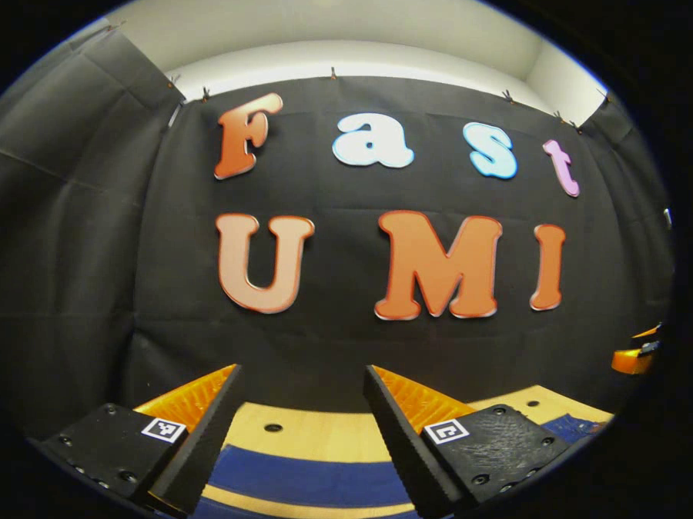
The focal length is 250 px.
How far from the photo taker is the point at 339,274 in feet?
2.19

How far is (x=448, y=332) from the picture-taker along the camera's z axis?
65.1 centimetres

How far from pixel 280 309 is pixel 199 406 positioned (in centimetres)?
61.7

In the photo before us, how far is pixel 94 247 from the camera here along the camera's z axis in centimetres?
45.6

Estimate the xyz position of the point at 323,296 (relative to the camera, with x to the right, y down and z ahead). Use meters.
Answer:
(-0.061, 0.116, 0.670)

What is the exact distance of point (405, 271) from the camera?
65.0cm

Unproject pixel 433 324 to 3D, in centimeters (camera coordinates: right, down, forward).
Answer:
(25.5, 20.5, 65.4)

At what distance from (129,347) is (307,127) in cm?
107.9

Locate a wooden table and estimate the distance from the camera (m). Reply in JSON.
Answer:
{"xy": [314, 434], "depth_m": 0.567}

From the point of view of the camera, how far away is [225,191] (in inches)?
28.18

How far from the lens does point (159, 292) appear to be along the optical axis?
2.126 ft

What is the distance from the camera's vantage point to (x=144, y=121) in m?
0.59

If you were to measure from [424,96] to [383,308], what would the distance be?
85.5cm

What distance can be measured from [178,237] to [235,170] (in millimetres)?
326

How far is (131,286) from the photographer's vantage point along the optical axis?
612 millimetres
